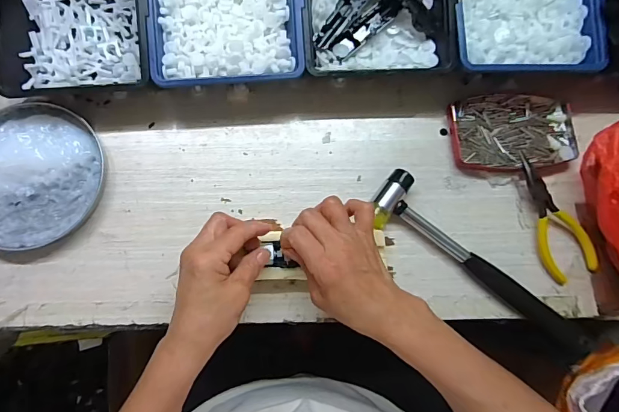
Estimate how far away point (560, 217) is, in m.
0.383
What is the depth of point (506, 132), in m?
0.409
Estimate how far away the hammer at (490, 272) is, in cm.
38.0
